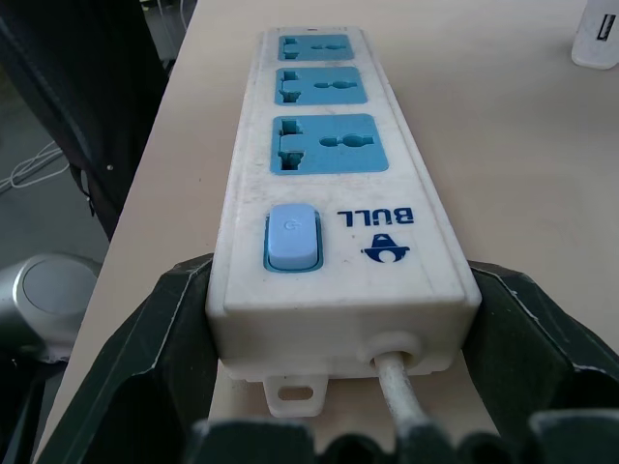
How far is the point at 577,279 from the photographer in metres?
0.11

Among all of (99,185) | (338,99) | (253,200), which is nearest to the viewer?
(253,200)

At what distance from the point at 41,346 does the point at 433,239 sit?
31.3 cm

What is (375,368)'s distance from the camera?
0.08 m

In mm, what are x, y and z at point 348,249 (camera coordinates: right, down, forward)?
(10, 4, 82)

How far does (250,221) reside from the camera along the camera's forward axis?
89 mm

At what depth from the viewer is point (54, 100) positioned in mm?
537

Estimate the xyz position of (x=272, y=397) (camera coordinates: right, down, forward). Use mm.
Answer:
(-8, 41, 94)

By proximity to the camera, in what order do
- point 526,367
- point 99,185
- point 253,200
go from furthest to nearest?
1. point 99,185
2. point 253,200
3. point 526,367

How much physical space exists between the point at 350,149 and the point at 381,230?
3.4cm

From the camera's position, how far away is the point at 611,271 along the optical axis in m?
0.11

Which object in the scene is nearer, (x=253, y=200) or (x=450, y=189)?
(x=253, y=200)

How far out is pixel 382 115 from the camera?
0.407 ft

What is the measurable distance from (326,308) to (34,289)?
0.30 m

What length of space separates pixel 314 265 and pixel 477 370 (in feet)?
0.13

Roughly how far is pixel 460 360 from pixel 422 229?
42 mm

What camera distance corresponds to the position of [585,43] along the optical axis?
0.636 feet

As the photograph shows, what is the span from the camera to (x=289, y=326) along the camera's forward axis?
7.6 cm

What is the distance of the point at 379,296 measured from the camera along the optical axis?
7.3 centimetres

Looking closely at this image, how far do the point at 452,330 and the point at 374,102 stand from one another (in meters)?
0.08

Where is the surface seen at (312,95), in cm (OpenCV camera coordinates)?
(0.3, -4.8, 13.4)

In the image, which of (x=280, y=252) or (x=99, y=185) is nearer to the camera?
(x=280, y=252)

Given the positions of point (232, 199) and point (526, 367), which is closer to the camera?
point (526, 367)
